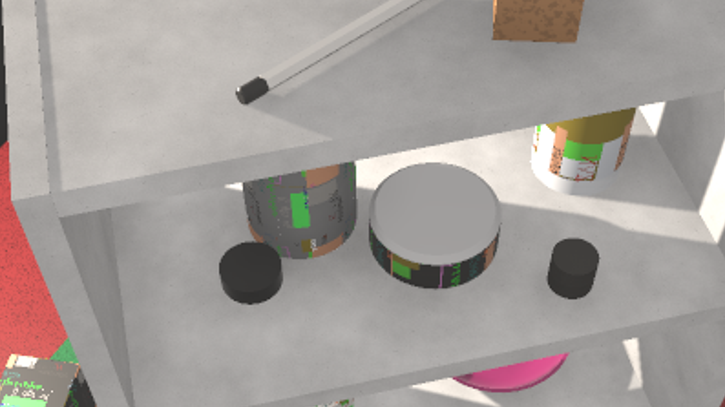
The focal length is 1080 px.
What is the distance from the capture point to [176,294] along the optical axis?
0.695 metres

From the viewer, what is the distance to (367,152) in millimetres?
496

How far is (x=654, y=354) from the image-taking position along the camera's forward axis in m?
0.856

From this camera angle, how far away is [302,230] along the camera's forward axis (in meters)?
0.683

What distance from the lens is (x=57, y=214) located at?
476 mm

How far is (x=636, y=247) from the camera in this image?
71.5cm
